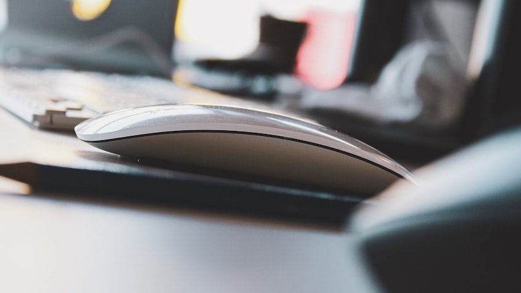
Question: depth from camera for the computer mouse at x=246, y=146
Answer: 31.1 cm.

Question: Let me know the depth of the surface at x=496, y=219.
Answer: 23.7 cm.

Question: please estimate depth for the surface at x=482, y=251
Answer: 23.8 cm.

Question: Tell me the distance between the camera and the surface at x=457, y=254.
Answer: 24.0 cm.

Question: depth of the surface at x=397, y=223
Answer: 24.7 cm.

